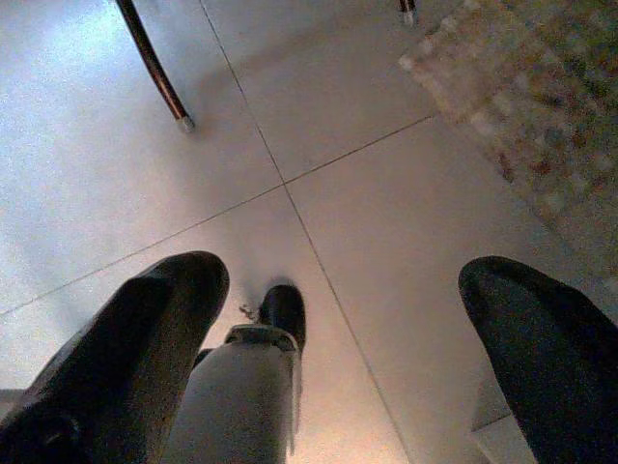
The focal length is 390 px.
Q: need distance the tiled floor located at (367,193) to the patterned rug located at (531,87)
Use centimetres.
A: About 33.0 centimetres.
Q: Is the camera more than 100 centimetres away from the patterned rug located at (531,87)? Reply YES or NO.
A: NO.
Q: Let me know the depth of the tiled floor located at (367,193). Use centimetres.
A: About 62.1 centimetres.
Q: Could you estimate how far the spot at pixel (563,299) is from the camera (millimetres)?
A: About 71 millimetres.
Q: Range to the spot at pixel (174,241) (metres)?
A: About 0.624 metres.
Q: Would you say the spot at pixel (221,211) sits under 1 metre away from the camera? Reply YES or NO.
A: YES.
